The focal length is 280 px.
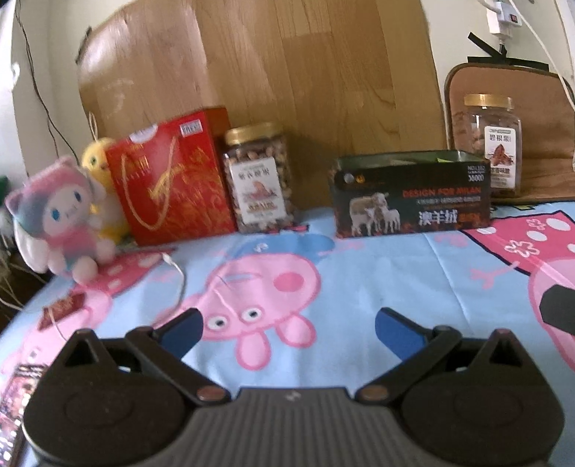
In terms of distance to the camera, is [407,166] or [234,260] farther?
[234,260]

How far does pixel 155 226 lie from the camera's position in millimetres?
419

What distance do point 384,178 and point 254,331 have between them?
0.675ft

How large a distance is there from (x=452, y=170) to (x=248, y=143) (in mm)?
258

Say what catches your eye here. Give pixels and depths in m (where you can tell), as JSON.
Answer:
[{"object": "cartoon-printed bedsheet", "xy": [379, 259], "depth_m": 0.261}, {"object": "thin cord", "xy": [184, 280]}]

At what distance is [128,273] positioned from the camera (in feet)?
1.135

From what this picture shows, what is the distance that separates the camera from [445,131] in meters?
0.414

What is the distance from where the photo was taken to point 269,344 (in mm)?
189

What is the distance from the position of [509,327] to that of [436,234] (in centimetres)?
15.5

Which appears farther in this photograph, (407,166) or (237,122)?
(237,122)

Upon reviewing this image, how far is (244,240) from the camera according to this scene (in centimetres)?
37.0

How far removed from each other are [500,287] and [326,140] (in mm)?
368

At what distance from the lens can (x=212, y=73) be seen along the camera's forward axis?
0.429 meters

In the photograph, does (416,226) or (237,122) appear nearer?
(416,226)

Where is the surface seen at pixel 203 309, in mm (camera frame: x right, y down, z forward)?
(-79, 70, 242)

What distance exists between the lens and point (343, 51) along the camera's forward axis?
38.2 centimetres

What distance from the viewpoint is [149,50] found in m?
0.410

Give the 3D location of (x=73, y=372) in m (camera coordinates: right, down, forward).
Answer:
(-0.060, 0.038, 0.052)
